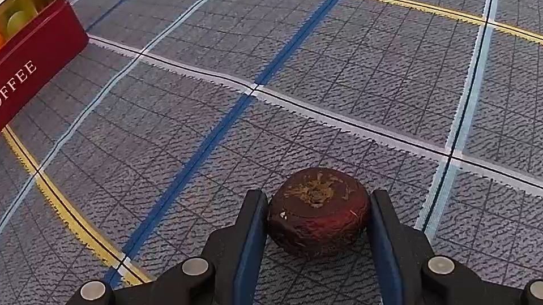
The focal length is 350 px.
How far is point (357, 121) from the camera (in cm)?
16.1
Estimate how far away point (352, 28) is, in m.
0.208
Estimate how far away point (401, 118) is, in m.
0.159
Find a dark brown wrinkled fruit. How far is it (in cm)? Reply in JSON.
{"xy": [319, 210], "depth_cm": 10.2}
